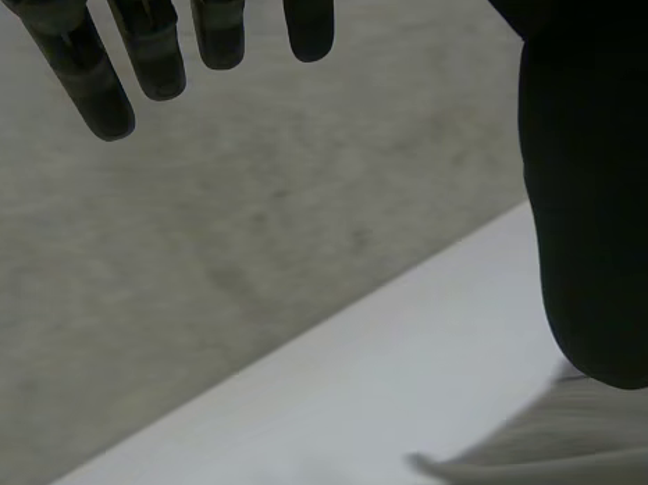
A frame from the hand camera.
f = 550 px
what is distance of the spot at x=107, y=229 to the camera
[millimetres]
About 567 millimetres.
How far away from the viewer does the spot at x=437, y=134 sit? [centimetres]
Its depth is about 72.0 centimetres.
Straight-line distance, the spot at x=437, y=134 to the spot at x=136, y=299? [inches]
They're about 16.8 inches apart.
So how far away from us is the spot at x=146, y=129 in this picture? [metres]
I'd estimate 0.583 metres.
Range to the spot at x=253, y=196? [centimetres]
About 62.7 centimetres.
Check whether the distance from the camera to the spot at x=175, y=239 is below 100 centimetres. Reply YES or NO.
YES
